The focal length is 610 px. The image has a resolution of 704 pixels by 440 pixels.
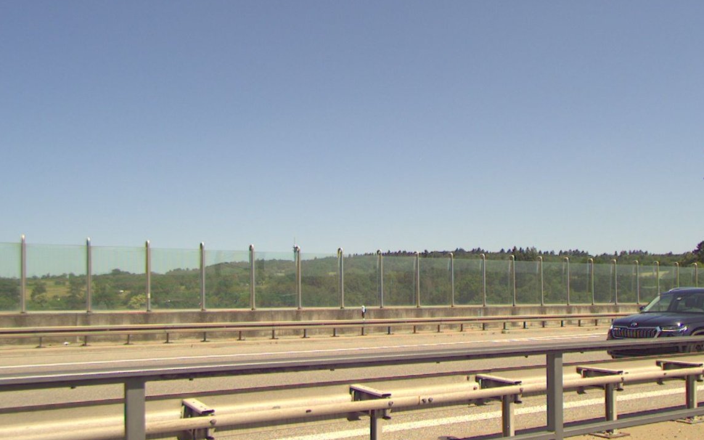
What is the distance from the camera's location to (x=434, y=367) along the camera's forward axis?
471 inches

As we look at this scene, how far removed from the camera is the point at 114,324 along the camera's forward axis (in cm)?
2052

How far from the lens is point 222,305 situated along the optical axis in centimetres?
2346

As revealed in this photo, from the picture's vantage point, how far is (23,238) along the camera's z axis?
2059cm

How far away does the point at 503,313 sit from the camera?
2891cm

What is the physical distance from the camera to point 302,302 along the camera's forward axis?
25246 millimetres

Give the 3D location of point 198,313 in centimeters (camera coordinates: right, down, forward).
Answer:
(-583, 342, 2299)

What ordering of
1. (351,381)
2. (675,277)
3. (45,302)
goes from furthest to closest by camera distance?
(675,277) > (45,302) > (351,381)

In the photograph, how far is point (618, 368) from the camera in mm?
5719

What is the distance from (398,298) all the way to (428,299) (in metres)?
1.66

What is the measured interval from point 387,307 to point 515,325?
21.1ft

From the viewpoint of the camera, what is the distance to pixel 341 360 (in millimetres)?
13972

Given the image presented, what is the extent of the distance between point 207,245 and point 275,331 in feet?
13.9

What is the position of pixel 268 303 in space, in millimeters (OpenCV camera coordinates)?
(-3382, 3257, 24473)

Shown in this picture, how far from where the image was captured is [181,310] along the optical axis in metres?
22.7

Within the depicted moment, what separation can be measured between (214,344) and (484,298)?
597 inches

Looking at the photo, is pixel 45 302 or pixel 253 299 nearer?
pixel 45 302

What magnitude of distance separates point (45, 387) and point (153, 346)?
949 centimetres

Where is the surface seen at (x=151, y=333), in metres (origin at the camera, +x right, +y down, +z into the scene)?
(-7.30, 3.98, 22.11)

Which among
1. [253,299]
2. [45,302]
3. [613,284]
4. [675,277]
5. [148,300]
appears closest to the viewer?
[45,302]

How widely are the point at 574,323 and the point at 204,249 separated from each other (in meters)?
18.8

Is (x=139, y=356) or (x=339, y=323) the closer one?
(x=139, y=356)

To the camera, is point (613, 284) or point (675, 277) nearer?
point (613, 284)
